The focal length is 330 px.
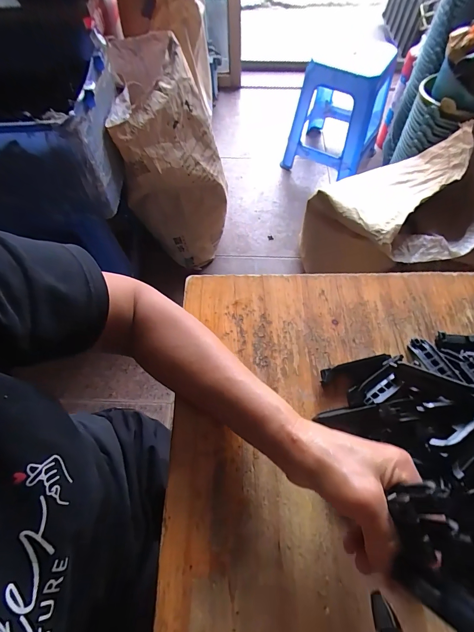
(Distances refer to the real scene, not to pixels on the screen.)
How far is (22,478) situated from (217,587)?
175 millimetres

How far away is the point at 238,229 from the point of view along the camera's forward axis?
55.50 inches

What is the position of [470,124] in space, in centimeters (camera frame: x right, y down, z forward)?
(60.2, -49.4, 84.1)

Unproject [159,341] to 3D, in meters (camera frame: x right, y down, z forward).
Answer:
(-0.070, 0.023, 0.295)

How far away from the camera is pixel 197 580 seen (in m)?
0.262

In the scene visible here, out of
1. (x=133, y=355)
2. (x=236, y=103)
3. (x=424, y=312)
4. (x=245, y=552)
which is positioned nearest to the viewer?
(x=245, y=552)

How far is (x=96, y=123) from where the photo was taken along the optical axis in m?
0.690

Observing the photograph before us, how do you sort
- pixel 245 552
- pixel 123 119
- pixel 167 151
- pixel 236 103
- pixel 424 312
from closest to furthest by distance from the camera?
pixel 245 552, pixel 424 312, pixel 123 119, pixel 167 151, pixel 236 103

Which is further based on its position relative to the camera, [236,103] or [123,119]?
[236,103]

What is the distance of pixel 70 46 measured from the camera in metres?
0.702

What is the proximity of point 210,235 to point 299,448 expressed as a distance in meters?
1.083

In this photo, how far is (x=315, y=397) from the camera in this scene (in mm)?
328

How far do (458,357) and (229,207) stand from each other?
1.188m

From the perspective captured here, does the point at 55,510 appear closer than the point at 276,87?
Yes

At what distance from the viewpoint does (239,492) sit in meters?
0.290

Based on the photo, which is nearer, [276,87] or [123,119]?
[123,119]

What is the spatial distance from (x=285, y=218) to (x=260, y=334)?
1190 millimetres

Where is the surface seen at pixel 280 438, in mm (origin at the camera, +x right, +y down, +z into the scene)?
(32, 89, 238)

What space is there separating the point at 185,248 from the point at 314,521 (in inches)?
42.08

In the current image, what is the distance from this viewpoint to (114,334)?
12.13 inches

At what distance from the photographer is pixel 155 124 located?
0.814 meters

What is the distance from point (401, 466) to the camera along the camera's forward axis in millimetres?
220

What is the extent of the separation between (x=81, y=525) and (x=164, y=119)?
2.887 feet
